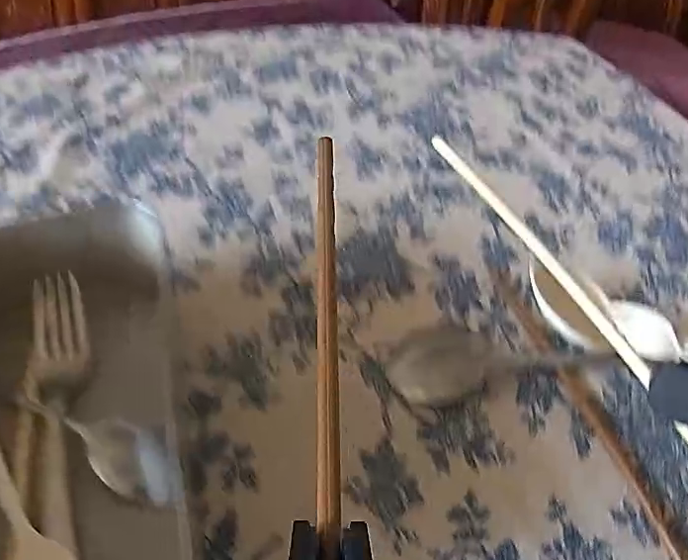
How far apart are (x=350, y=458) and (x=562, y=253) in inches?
8.03

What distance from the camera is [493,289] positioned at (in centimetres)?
33.2

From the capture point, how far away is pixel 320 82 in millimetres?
546

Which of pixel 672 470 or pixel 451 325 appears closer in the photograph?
pixel 672 470

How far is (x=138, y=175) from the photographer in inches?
16.07

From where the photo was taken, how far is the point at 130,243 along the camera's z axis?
0.953ft

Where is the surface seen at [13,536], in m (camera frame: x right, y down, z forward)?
(-0.133, 0.097, 0.200)

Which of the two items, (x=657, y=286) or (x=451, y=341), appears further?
(x=657, y=286)

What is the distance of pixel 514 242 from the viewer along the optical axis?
14.51 inches

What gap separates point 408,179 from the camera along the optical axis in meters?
0.416

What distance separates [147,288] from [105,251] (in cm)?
3.1

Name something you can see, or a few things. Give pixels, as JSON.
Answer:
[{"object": "brown chopstick", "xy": [325, 349]}]

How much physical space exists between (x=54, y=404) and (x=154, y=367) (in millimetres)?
51

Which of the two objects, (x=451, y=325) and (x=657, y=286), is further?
(x=657, y=286)

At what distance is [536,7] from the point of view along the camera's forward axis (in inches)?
37.20

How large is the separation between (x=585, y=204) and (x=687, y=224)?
0.089 m

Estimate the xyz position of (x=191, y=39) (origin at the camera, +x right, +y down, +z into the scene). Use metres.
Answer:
(-0.171, -0.283, 0.649)

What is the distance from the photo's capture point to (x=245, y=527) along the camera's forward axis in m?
0.215
